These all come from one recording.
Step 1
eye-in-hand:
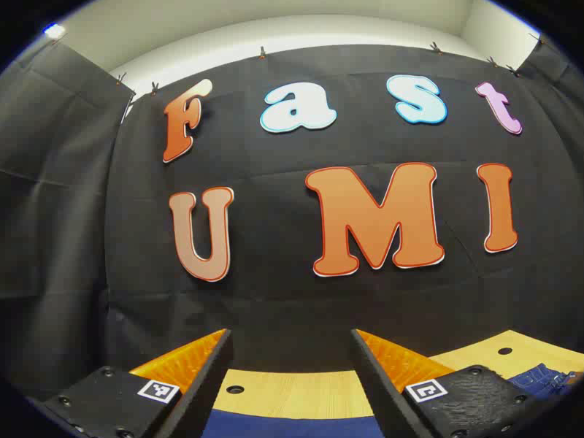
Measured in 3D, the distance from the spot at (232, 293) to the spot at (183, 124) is 0.797 metres.
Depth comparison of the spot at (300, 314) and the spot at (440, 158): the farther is the spot at (300, 314).
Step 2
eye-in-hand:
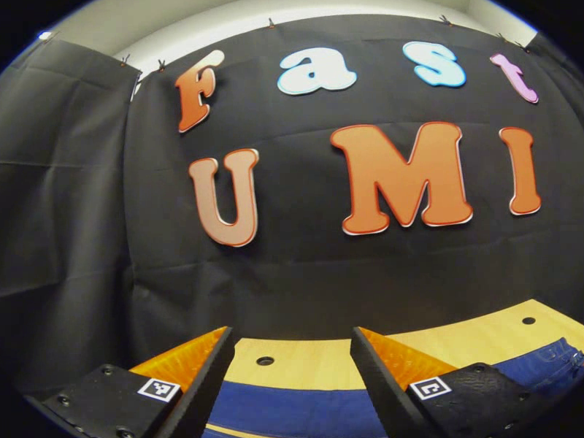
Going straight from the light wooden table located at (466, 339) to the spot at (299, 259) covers 0.676 metres.
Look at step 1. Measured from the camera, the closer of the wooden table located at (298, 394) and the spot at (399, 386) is the spot at (399, 386).
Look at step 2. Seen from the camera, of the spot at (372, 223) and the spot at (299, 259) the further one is the spot at (299, 259).
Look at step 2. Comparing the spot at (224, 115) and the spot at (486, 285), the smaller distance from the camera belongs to the spot at (486, 285).
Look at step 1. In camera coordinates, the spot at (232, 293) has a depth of 0.734 metres.
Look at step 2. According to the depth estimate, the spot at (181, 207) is 0.822 metres from the camera.
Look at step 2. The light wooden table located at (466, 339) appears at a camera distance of 0.517 metres.
